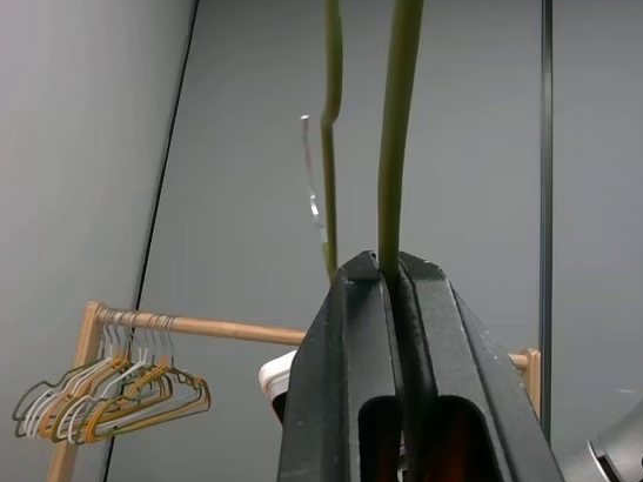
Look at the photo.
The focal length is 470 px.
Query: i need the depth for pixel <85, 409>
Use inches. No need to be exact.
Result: roughly 26 inches
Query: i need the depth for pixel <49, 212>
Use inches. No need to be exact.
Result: roughly 42 inches
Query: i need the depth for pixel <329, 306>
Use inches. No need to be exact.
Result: roughly 3 inches
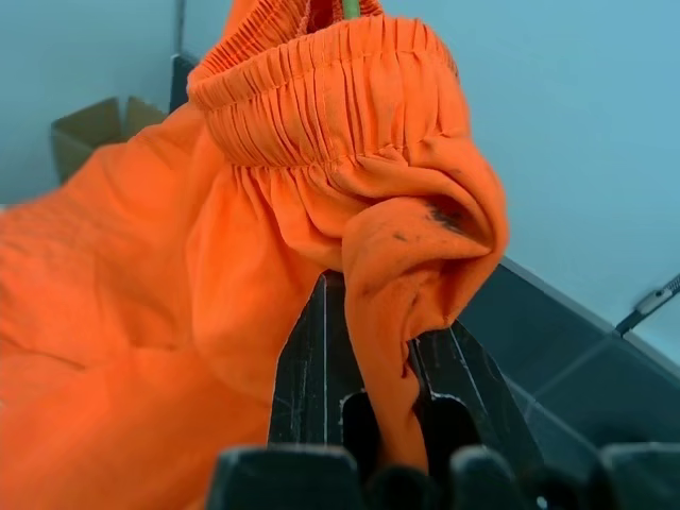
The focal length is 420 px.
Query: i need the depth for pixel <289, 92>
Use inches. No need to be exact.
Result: roughly 4 inches
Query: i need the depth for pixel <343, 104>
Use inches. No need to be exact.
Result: roughly 3 inches
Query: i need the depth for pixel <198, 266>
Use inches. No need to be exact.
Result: roughly 5 inches
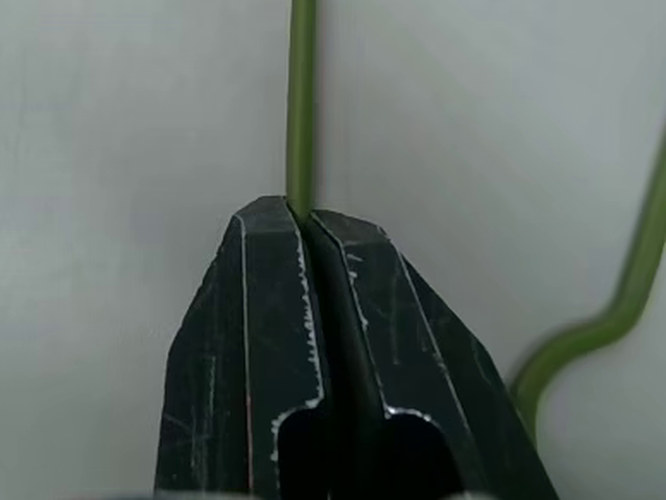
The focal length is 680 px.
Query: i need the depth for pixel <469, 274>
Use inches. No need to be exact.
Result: roughly 4 inches
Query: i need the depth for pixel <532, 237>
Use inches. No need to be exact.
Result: roughly 4 inches
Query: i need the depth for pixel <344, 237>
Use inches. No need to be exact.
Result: roughly 3 inches
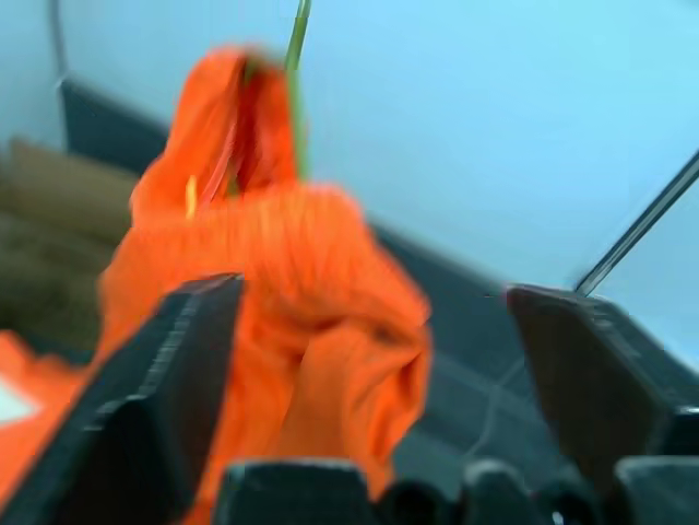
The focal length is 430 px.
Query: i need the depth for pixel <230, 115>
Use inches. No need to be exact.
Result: roughly 6 inches
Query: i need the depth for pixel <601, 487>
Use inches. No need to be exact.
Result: roughly 3 inches
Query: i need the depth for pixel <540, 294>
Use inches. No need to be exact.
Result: roughly 4 inches
